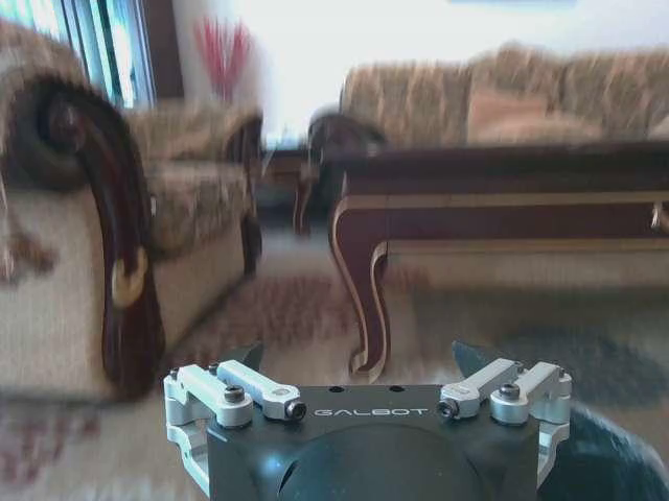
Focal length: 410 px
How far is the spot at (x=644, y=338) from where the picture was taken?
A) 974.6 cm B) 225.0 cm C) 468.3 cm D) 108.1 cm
D
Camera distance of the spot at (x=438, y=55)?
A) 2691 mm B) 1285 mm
A
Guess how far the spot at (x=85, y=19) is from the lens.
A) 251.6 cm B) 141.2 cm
A
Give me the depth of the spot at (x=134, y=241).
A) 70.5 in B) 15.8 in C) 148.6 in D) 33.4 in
D
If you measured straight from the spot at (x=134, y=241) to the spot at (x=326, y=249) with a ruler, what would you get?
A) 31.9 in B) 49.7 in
B
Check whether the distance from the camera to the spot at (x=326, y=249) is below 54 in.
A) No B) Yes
A
